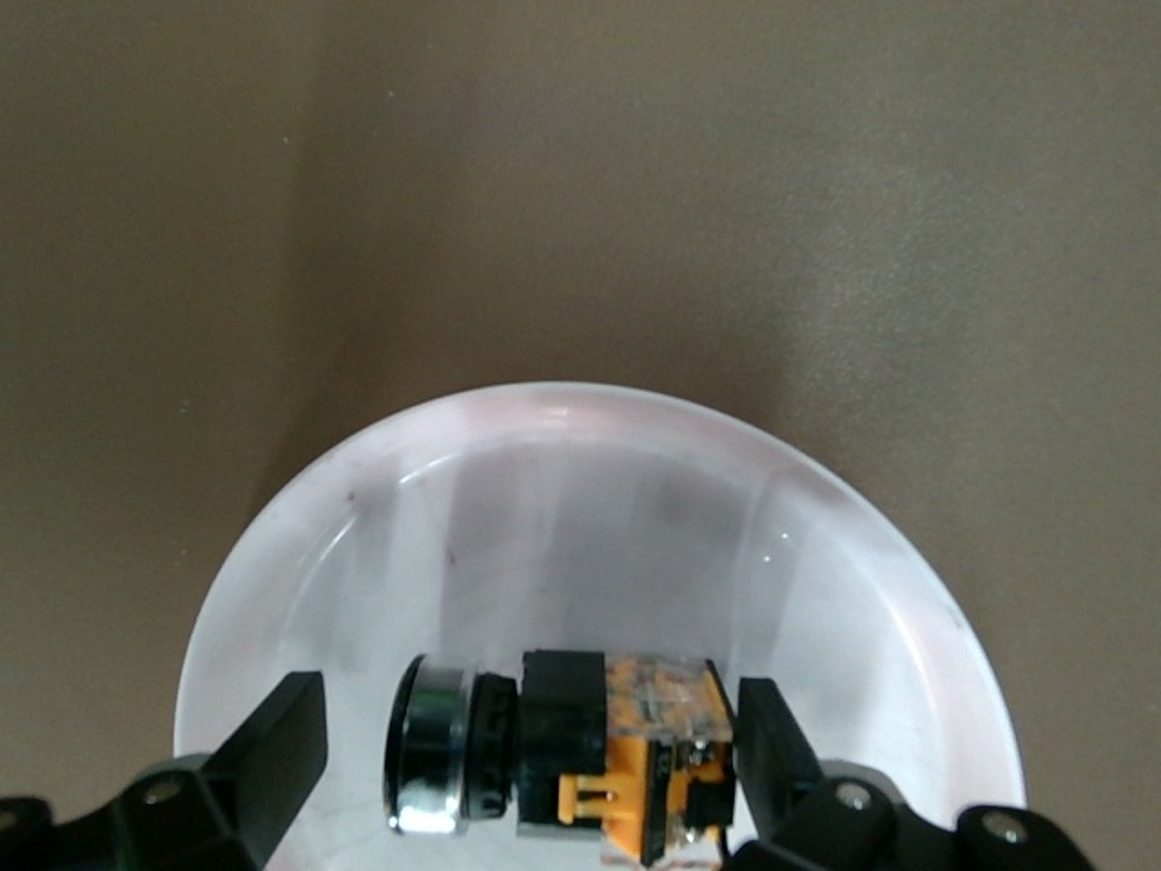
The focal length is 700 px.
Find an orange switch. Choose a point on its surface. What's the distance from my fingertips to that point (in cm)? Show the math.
Where the fingertips would meet: pixel (538, 694), depth ≈ 16.4 cm
Orange switch: pixel (583, 752), depth ≈ 13.2 cm
Forward = object depth − fingertip depth = 13.2 − 16.4 = -3.2 cm
Right of the fingertips ≈ 1.0 cm
Down from the fingertips ≈ 0.0 cm
Straight-line distance = √(forward² + right² + down²) = √((-3.2)² + 1.0² + 0.0²) = 3.4 cm
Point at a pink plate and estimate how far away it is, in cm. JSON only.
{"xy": [601, 472], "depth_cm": 16.0}
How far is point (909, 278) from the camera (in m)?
0.147
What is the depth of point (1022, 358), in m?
0.145
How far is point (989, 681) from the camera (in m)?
0.131
